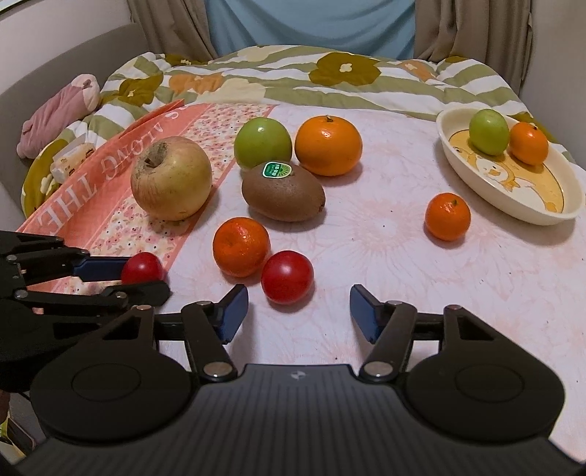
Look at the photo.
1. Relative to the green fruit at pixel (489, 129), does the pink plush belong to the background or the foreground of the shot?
the background
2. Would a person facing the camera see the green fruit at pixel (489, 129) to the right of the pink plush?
no
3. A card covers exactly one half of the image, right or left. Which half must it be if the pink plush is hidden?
left
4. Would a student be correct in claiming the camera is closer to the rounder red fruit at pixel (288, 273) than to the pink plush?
yes
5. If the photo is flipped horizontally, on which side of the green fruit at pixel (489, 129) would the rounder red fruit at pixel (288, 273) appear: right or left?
right
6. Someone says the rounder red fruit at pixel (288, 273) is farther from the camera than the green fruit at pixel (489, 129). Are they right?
no
